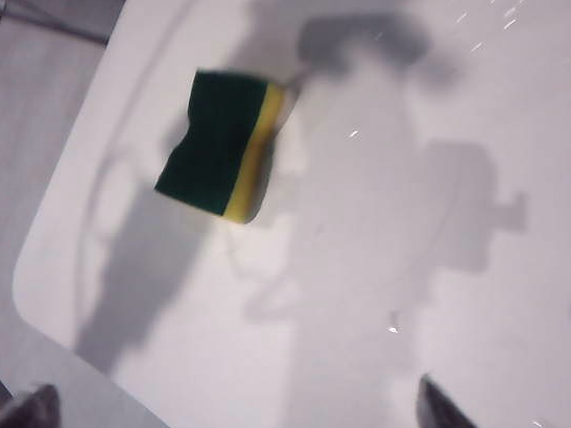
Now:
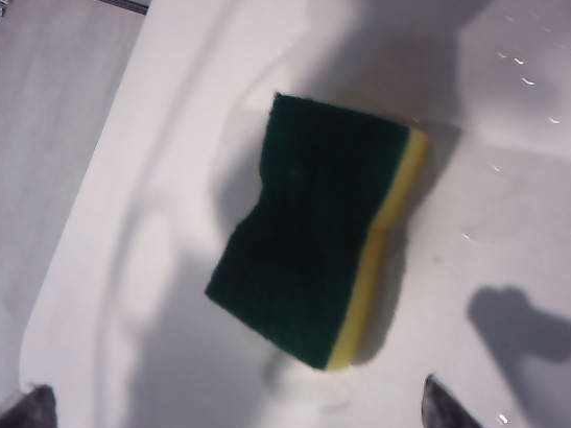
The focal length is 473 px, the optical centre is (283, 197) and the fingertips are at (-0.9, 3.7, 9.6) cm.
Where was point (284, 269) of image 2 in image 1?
[201, 166]
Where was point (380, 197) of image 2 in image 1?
[254, 122]
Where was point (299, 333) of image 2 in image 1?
[208, 199]
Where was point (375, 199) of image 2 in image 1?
[252, 123]
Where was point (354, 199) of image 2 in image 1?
[241, 124]
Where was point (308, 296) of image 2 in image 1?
[214, 179]
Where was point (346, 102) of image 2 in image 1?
[238, 74]
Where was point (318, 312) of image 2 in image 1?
[220, 186]
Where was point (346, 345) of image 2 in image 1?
[237, 204]
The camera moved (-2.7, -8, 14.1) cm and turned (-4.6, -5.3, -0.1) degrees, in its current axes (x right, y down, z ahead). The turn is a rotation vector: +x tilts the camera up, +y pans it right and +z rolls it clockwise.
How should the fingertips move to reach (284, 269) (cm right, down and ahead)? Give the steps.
Match in image 1: (201, 166)
Lens distortion: small
Corrected for the turn = (201, 166) rotated by (4.6, 5.3, 0.1) degrees = (245, 128)
Disparity in y = 128 − 269 = -141 px
Pixels from centre = 128 − 197 = -69 px
Depth = (focal length × move down − pixels from centre × move ahead) / disparity = (473 × (-8) − (-69) × 14.1) / (-141) = (-3784 − (-972.9)) / (-141) = -2811.1 / (-141) = 19.9 cm
Right of the camera = (x − centre x) × depth / focal length = (284 − 283) × 19.9 / 473 = 0.0 cm
Down from the camera = (y − centre y) × depth / focal length = (269 − 197) × 19.9 / 473 = 3.0 cm
From the fingertips = (right, down, depth) − fingertips = (0.0, 3.0, 19.9) − (-0.9, 3.7, 9.6) = (0.9, -0.7, 10.3) cm
Between the fingers? no
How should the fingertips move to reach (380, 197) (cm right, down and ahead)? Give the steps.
Match in image 1: (254, 122)
Lens distortion: small
Corrected for the turn = (254, 122) rotated by (4.6, 5.3, 0.1) degrees = (298, 83)
Disparity in y = 83 − 197 = -114 px
Pixels from centre = 83 − 197 = -114 px
Depth = (focal length × move down − pixels from centre × move ahead) / disparity = (473 × (-8) − (-114) × 14.1) / (-114) = (-3784 − (-1607.4)) / (-114) = -2176.6 / (-114) = 19.1 cm
Right of the camera = (x − centre x) × depth / focal length = (380 − 283) × 19.1 / 473 = 3.9 cm
Down from the camera = (y − centre y) × depth / focal length = (197 − 197) × 19.1 / 473 = 0.0 cm
From the fingertips = (right, down, depth) − fingertips = (3.9, 0.0, 19.1) − (-0.9, 3.7, 9.6) = (4.8, -3.7, 9.5) cm
Between the fingers? no
